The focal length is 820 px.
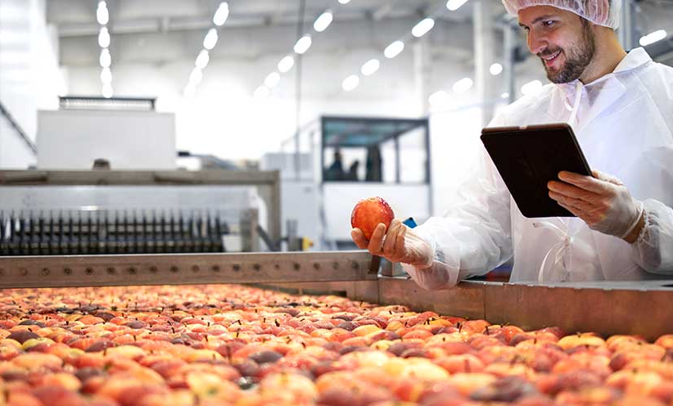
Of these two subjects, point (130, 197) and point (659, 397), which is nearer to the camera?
point (659, 397)

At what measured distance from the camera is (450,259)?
249cm

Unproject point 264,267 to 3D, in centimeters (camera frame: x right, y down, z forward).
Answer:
(-25, 22, 288)

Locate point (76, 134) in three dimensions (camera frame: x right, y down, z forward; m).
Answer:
(-2.09, -0.55, 6.72)

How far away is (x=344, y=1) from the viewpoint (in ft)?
52.3

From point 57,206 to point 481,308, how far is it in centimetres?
393

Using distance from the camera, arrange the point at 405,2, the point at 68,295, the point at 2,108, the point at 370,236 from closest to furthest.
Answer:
1. the point at 370,236
2. the point at 68,295
3. the point at 2,108
4. the point at 405,2

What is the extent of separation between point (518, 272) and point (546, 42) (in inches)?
30.7

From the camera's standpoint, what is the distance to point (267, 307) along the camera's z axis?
2.95 meters

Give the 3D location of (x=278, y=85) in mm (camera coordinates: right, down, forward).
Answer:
(-1627, -3322, 23317)

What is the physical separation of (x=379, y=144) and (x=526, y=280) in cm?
1206

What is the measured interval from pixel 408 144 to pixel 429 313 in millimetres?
19901

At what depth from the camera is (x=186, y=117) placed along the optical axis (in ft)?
73.5

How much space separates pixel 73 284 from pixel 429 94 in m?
18.7

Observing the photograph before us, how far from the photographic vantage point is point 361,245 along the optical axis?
7.95ft

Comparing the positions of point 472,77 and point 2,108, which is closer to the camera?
point 2,108

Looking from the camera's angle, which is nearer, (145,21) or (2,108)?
(2,108)

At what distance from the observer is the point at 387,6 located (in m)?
19.3

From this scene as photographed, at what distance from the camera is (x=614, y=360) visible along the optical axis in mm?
1435

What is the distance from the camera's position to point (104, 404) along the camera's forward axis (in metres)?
1.16

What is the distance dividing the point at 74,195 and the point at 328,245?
8107 millimetres

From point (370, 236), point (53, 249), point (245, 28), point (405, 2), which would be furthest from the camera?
point (245, 28)

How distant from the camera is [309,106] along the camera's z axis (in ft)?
76.4
